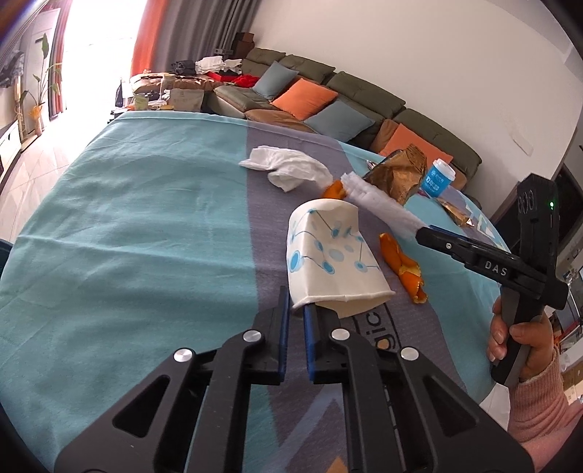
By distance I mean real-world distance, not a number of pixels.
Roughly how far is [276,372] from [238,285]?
0.07 meters

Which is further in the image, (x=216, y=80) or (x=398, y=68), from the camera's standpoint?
(x=216, y=80)

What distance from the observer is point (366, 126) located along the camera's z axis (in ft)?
4.37

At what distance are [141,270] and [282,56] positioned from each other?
2508mm

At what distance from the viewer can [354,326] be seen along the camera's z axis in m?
0.14

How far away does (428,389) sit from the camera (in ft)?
0.16

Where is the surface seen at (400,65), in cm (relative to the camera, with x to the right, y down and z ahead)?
(81.7, -130.7, 121.4)

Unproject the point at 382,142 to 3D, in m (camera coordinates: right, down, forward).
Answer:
(0.571, -0.608, 1.308)

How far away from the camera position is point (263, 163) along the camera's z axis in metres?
0.22

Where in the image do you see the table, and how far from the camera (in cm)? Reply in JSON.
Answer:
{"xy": [109, 218], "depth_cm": 11.3}

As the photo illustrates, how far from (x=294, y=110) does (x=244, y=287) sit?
1.70m

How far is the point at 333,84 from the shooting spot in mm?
1514

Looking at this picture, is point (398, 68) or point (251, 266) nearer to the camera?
point (251, 266)

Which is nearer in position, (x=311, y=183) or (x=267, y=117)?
(x=311, y=183)

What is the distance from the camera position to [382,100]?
1.32 meters

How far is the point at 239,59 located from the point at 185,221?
2979 millimetres

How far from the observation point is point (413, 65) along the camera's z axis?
1.14m

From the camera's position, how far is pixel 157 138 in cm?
19.4
